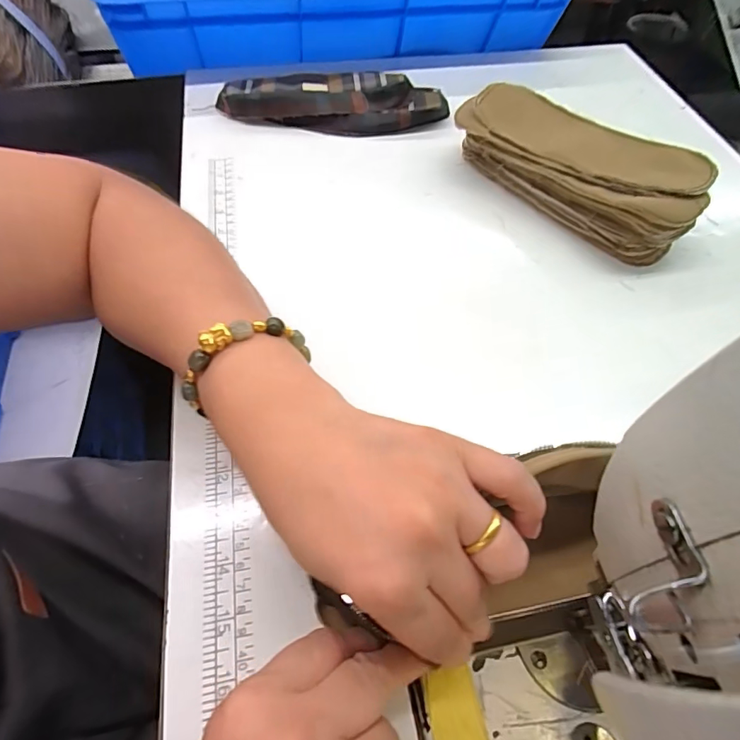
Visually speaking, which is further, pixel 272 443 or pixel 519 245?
pixel 519 245

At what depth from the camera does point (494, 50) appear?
55.4 centimetres

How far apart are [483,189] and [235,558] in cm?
36.0

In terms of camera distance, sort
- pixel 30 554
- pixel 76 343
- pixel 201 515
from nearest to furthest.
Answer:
pixel 201 515, pixel 30 554, pixel 76 343

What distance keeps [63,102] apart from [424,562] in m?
0.62

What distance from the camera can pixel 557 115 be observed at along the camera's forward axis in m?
0.39

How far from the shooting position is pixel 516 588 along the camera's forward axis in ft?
0.77

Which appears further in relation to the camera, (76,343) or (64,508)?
(76,343)

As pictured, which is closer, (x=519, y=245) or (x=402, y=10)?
(x=519, y=245)

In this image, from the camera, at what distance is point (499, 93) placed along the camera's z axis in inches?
15.48

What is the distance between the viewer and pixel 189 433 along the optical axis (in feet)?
0.91

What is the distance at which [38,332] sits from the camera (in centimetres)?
72.8

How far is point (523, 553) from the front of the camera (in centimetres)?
18.0

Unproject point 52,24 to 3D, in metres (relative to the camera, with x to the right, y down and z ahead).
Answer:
(-0.387, -0.421, 0.557)

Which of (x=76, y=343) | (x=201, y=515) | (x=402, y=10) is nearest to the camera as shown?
(x=201, y=515)

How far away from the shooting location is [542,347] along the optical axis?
369 millimetres

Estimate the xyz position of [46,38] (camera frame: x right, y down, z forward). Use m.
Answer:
(-0.382, -0.391, 0.539)

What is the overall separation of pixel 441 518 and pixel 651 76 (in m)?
0.58

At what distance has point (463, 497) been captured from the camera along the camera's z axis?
0.18 meters

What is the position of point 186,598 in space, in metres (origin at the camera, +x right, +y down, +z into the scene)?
(-0.092, 0.115, 0.229)

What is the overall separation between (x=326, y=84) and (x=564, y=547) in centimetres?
46.2

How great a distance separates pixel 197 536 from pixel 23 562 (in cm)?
21.2

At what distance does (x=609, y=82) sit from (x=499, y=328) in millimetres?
351
